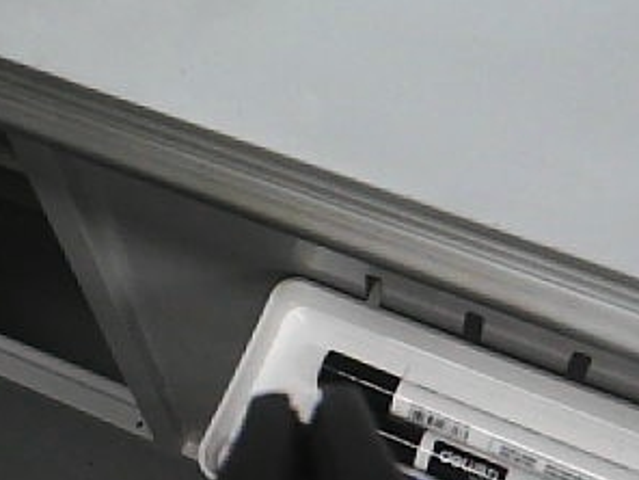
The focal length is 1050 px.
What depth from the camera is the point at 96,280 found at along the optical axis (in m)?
0.49

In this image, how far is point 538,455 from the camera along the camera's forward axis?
1.291 feet

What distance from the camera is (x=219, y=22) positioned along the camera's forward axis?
0.27 meters

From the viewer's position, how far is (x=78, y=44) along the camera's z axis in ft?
0.95

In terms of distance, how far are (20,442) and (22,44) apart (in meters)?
0.90

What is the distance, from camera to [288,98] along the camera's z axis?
0.27 meters

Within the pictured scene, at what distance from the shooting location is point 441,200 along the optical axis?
10.53 inches

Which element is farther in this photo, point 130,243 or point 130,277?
point 130,277

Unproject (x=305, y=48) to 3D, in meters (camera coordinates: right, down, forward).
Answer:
(-0.004, -0.049, 0.267)

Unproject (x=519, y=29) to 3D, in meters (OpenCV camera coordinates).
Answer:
(0.047, -0.050, 0.247)

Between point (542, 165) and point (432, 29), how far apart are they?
0.139ft

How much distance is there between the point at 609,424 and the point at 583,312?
0.15 m

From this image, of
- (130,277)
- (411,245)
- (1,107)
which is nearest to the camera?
(411,245)

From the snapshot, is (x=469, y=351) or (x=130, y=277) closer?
(x=469, y=351)

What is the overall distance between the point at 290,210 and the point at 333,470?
0.611ft

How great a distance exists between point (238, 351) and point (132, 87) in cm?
24.9

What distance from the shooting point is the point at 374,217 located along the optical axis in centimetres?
27.5

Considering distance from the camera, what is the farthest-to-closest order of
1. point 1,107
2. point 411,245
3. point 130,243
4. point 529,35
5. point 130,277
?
point 130,277
point 130,243
point 1,107
point 411,245
point 529,35

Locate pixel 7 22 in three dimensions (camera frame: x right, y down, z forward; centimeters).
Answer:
(-8.8, -6.1, 29.6)

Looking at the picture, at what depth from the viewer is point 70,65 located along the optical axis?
11.56 inches

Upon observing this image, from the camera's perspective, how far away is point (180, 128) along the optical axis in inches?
11.34
